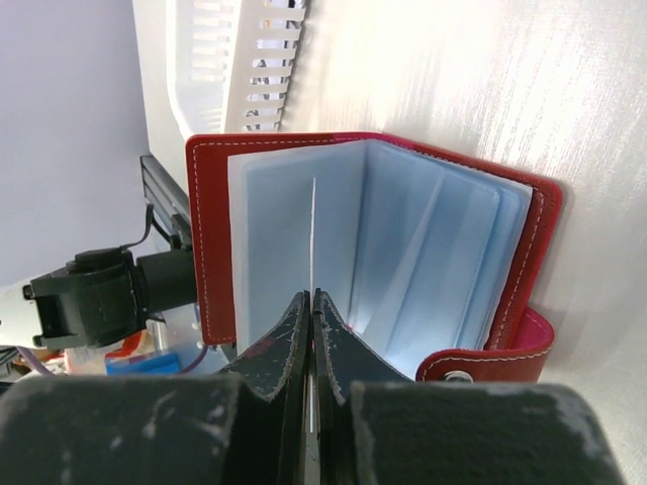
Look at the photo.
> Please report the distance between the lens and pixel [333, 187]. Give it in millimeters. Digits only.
154
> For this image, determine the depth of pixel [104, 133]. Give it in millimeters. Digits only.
610
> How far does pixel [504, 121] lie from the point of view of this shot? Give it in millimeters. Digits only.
122
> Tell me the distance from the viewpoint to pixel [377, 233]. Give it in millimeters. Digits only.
166
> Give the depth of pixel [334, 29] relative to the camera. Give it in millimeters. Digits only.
181
